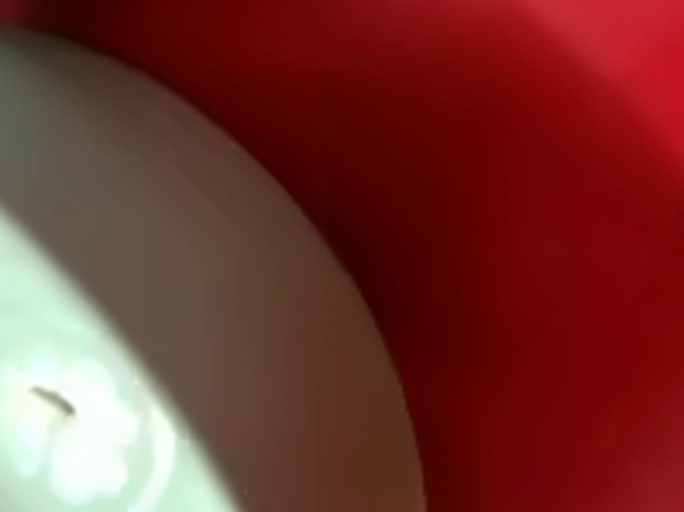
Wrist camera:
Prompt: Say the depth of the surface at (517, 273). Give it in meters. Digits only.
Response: 0.113

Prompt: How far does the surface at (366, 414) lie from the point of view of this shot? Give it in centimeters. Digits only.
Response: 11.0

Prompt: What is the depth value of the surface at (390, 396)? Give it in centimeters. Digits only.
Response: 11.9

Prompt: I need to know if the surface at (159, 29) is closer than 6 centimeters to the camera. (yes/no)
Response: No.

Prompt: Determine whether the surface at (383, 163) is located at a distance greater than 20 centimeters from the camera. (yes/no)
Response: No.

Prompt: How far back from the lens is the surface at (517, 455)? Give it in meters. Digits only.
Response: 0.121

